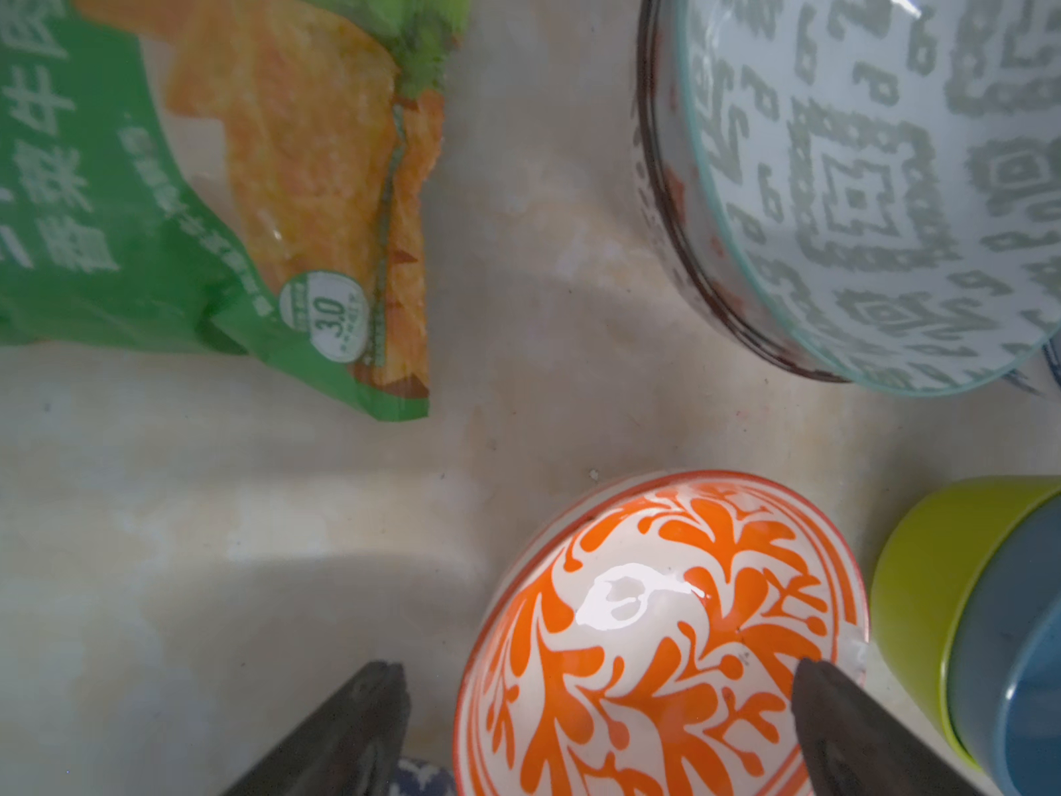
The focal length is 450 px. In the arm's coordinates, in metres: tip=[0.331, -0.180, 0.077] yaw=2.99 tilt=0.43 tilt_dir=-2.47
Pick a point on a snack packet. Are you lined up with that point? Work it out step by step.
Snack packet: pixel (187, 156)
Going straight down, the gripper lands at: (540, 571)
Offset right in the picture ≈ -0.069 m
Offset up in the picture ≈ 0.096 m
Picture right, in the arm's axes = (cos(yaw), sin(yaw)) = (cos(2.99), sin(2.99)) = (-0.989, 0.151)
Picture up, in the arm's axes = (-sin(yaw), cos(yaw)) = (-0.151, -0.989)
Move = offset right × picture right + offset up × picture up = -0.069 × (-0.989, 0.151) + 0.096 × (-0.151, -0.989) = (0.054, -0.105) m
Target = tip + move = (0.331, -0.180) + (0.054, -0.105) = (0.385, -0.285) m
Length of the move = √(0.054² + (-0.105)²) = 0.118 m
Lined up (within 0.02 m)? 0.118 ≥ 0.02, so no
